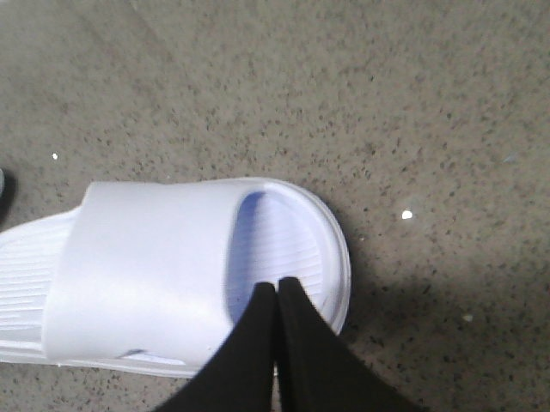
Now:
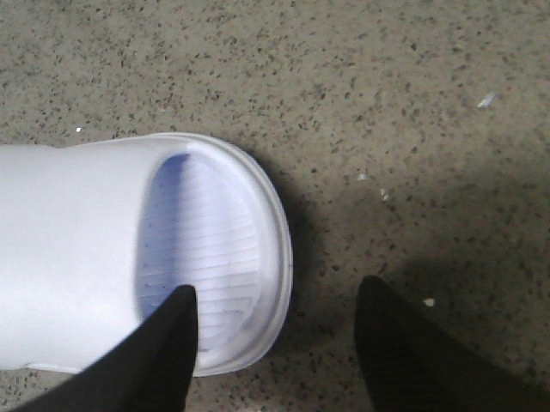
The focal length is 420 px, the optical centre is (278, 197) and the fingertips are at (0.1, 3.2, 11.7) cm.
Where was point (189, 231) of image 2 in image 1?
[263, 254]
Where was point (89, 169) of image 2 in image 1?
[190, 200]
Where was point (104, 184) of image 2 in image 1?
[201, 212]
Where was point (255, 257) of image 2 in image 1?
[319, 272]
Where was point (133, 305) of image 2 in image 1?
[223, 305]
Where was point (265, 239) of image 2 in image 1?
[328, 257]
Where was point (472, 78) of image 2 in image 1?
[498, 140]
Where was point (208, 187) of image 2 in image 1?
[279, 219]
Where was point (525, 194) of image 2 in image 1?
[546, 230]
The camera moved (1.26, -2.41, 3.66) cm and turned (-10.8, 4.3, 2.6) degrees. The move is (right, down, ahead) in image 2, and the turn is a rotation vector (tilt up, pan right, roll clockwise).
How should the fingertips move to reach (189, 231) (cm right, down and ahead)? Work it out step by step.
Same point in image 1: (263, 254)
Lens distortion: small
With the camera's turn undone = (263, 254) rotated by (10.8, -4.3, -2.6) degrees = (232, 176)
Disparity in y = 176 - 231 = -55 px
Pixels from centre = 176 - 197 = -21 px
Depth = (focal length * move down - pixels from centre * move ahead) / disparity = (420 * (-2.41) - (-21) * 3.66) / (-55) = (-1012.2 - (-76.86)) / (-55) = -935.34 / (-55) = 17.0 cm
Right of the camera = (x - centre x) * depth / focal length = (189 - 278) * 17.0 / 420 = -3.6 cm
Down from the camera = (y - centre y) * depth / focal length = (231 - 197) * 17.0 / 420 = 1.4 cm
From the fingertips = (right, down, depth) - fingertips = (-3.6, 1.4, 17.0) - (0.1, 3.2, 11.7) = (-3.7, -1.8, 5.3) cm
Is that point where the fingertips would close? no
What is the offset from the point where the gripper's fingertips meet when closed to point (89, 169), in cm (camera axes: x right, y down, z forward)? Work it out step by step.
Same point in image 1: (190, 200)
Lens distortion: small
With the camera's turn undone = (190, 200) rotated by (10.8, -4.3, -2.6) degrees = (153, 124)
Disparity in x = 153 - 89 = 64 px
Pixels from centre = 153 - 278 = -125 px
Depth = (focal length * move right - pixels from centre * move ahead) / disparity = (420 * 1.26 - (-125) * 3.66) / 64 = (529.2 - (-457.5)) / 64 = 986.7 / 64 = 15.4 cm
Right of the camera = (x - centre x) * depth / focal length = (89 - 278) * 15.4 / 420 = -6.9 cm
Down from the camera = (y - centre y) * depth / focal length = (169 - 197) * 15.4 / 420 = -1.0 cm
From the fingertips = (right, down, depth) - fingertips = (-6.9, -1.0, 15.4) - (0.1, 3.2, 11.7) = (-7.0, -4.2, 3.7) cm
Is that point where the fingertips would close? no
